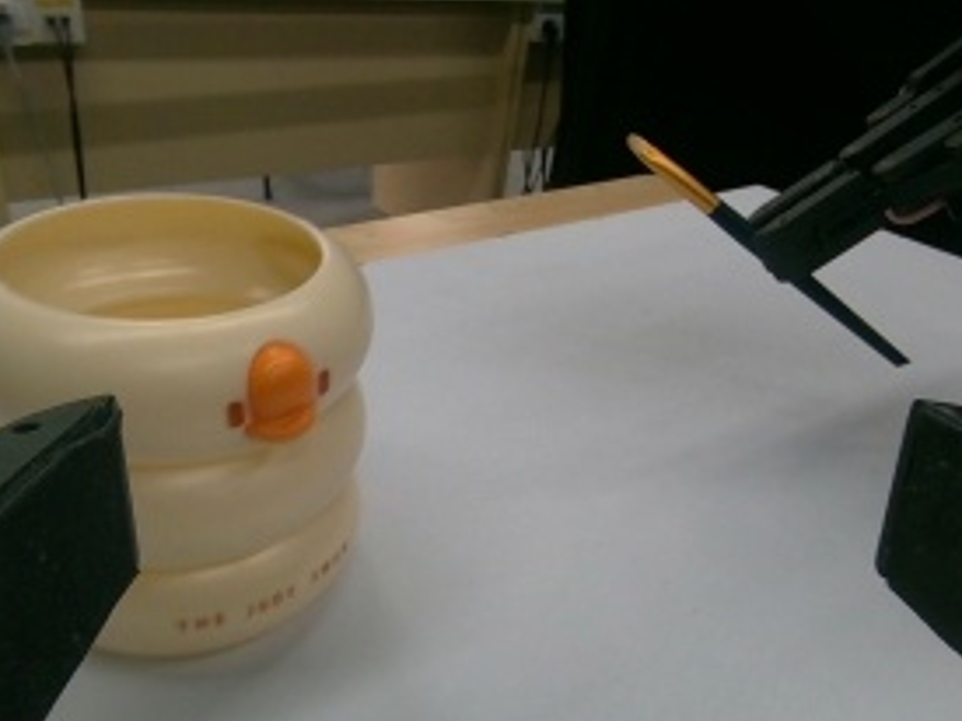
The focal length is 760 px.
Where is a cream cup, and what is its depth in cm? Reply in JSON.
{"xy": [159, 400], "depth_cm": 15.9}
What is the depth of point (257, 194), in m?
2.537
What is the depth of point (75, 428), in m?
0.083
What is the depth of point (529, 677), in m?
0.217
